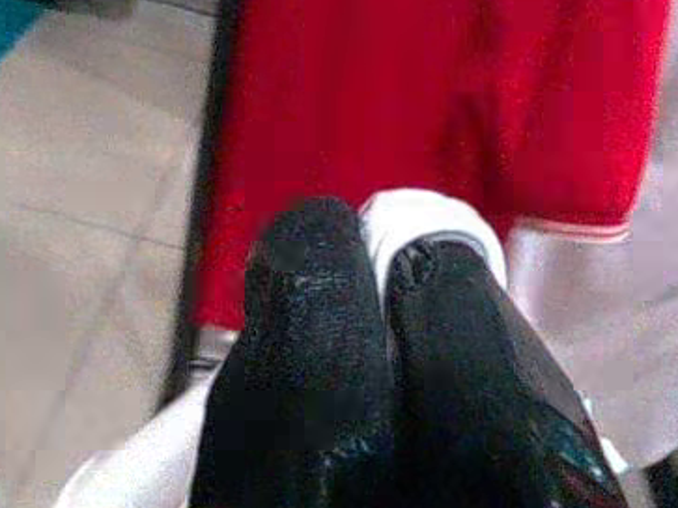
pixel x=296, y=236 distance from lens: 7.7 cm.
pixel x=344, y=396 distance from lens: 6.2 cm.
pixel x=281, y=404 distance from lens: 6.2 cm.
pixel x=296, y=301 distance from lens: 6.8 cm.
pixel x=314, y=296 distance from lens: 6.9 cm.
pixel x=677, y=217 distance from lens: 56.3 cm.
